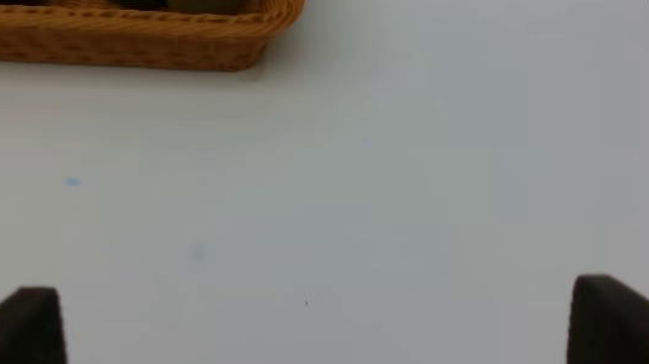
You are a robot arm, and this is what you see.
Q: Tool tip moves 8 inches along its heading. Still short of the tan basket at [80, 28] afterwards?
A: yes
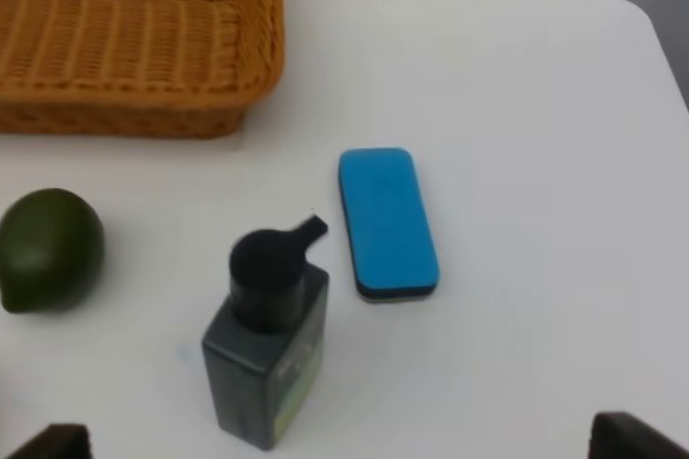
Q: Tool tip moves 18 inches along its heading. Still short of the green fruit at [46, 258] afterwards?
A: no
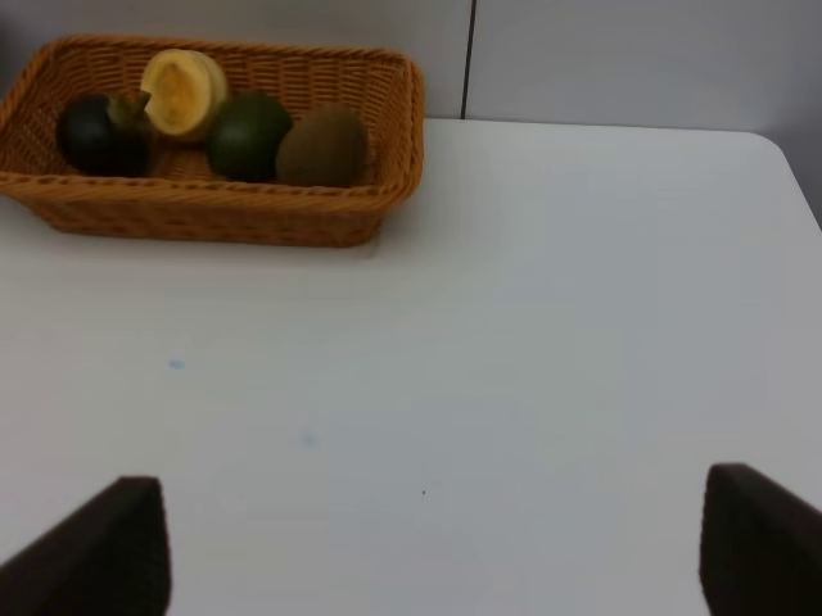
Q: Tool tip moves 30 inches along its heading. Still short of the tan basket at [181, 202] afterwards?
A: no
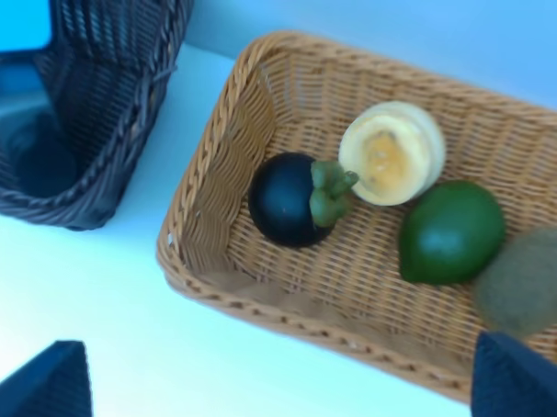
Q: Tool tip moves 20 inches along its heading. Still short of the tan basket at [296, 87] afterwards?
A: no
